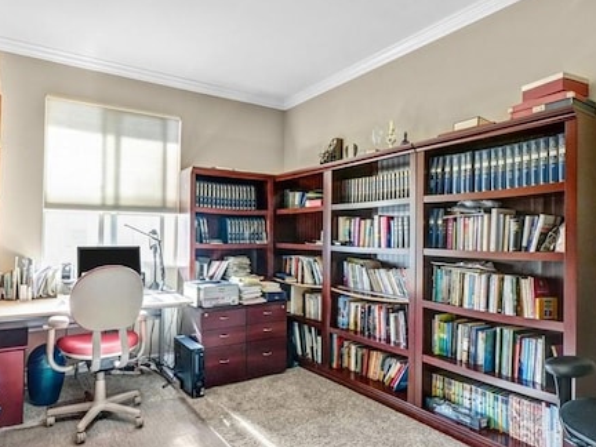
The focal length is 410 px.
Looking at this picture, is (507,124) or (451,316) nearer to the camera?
(507,124)

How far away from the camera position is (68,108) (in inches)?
127

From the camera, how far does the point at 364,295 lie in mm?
3124

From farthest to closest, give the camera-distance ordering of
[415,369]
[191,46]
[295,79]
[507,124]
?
[295,79] > [191,46] > [415,369] > [507,124]

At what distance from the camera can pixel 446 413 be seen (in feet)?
8.17

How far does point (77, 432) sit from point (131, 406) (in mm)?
527

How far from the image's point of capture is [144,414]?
2.53 metres

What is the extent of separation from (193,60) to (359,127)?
151cm

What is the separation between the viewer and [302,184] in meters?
4.01

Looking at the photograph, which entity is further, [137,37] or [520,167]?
[137,37]

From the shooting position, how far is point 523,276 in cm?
235

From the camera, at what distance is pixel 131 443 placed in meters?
2.16

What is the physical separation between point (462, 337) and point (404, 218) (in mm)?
856

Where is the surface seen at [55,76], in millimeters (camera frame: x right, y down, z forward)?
(-1975, -1193, 3192)

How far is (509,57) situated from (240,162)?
247cm

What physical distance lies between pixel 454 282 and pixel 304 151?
2197 mm

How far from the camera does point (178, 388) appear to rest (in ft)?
9.80

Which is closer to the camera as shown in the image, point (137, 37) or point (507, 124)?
point (507, 124)

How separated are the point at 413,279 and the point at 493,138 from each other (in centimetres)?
96

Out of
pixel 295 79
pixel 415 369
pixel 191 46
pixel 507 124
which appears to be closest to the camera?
pixel 507 124

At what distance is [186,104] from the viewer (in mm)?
3841

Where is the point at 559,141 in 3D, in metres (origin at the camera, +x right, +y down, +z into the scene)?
(1.29, -0.40, 2.18)

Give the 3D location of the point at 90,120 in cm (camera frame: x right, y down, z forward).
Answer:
(-175, -86, 331)
